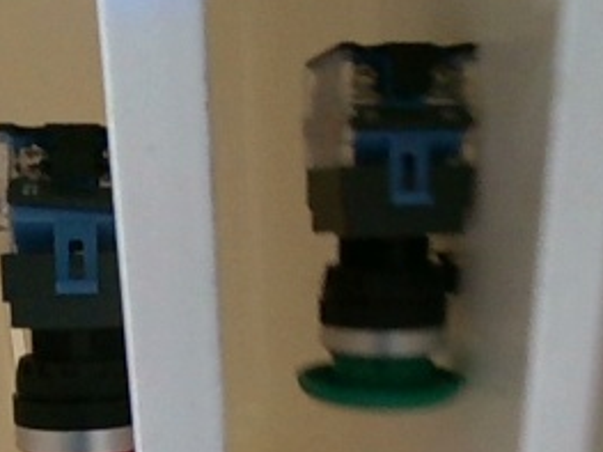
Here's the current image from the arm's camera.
Prompt: Given the point at 58,143 and the point at 594,76, return the one closer to the camera.
Response: point at 594,76

Prompt: please estimate depth for the point at 173,134
Answer in millimetres. Roughly is fine. Just the number.
Response: 108

Prompt: Is the point at 72,338 in front of the point at 184,281, as seen from the camera? (Y/N)
Response: N

Prompt: What is the true 3D distance from the point at 72,338 to the point at 58,143? Answer in millimetres. Roughly is fine. Just the number.
Response: 41

